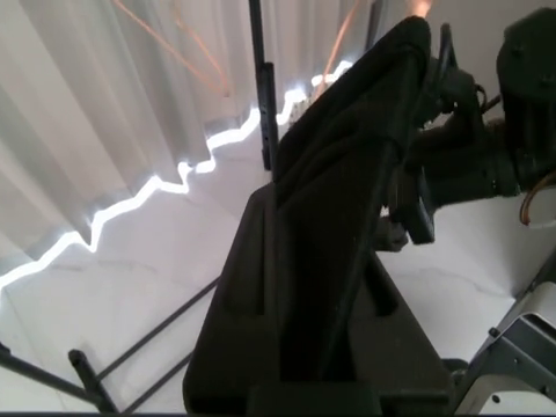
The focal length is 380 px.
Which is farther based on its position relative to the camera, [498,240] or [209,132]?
[209,132]

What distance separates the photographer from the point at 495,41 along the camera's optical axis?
4.513ft

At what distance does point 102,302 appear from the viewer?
4.021 feet

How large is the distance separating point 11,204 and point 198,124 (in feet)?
2.29

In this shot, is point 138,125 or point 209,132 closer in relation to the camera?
point 138,125

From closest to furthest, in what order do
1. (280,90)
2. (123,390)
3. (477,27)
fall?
(123,390) < (477,27) < (280,90)

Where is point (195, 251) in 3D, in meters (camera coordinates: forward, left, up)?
(1.339, 0.296, -0.156)

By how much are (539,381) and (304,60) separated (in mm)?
1596

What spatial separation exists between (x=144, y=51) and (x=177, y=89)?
0.641 feet

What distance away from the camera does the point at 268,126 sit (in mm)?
849

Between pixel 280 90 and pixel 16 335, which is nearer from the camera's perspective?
pixel 16 335

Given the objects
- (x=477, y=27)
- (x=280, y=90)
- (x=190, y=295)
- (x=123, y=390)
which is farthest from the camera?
(x=280, y=90)

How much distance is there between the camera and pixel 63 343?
3.758ft

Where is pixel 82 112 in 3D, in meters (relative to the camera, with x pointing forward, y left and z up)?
(1.122, 0.596, 0.292)

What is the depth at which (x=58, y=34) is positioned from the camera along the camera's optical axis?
3.093ft

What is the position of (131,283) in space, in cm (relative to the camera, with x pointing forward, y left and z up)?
(126.8, 50.2, -25.6)

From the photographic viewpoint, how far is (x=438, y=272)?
1.25 meters

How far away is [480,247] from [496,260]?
0.06 meters

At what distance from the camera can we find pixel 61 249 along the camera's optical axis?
1332mm

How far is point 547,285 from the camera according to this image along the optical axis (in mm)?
429

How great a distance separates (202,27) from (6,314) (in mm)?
1164

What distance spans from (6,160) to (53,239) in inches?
14.62

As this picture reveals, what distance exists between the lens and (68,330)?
117.0 centimetres
